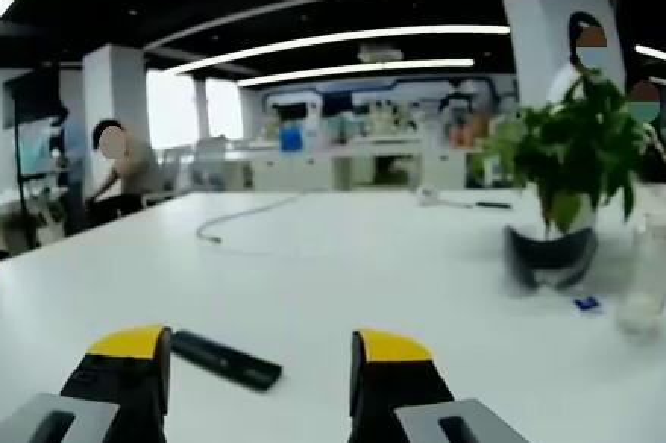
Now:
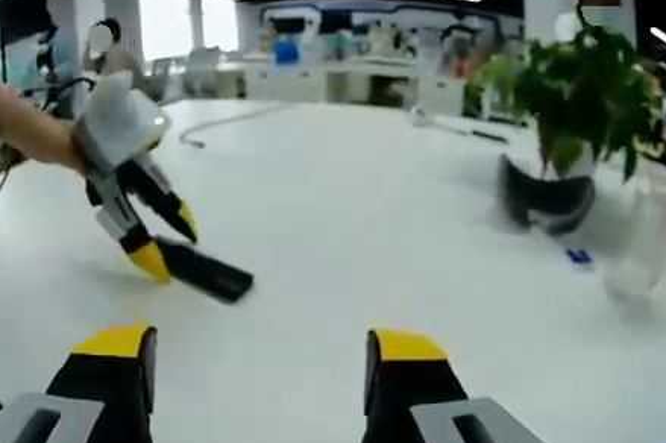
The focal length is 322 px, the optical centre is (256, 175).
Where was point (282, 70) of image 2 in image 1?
[288, 158]
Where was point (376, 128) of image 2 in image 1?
[385, 212]
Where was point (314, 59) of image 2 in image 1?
[319, 145]
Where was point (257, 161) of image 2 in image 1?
[272, 254]
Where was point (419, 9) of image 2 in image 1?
[416, 82]
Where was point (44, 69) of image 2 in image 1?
[56, 152]
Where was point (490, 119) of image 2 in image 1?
[493, 184]
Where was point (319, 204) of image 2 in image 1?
[336, 293]
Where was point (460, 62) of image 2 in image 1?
[460, 131]
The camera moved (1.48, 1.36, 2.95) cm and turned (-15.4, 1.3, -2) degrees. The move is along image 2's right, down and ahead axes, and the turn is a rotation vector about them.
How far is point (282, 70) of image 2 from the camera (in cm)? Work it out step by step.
Same point in image 1: (288, 158)
Lens distortion: small
Without the rotation = (288, 158) rotated by (15.4, -1.3, 2) degrees = (284, 69)
Parallax in x = 284 - 282 = 2 px, too small to triangulate
Estimated depth: about 265.1 cm
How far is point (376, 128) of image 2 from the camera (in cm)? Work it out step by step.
Same point in image 1: (385, 212)
Lens distortion: too large to triangulate
Estimated depth: about 80.9 cm
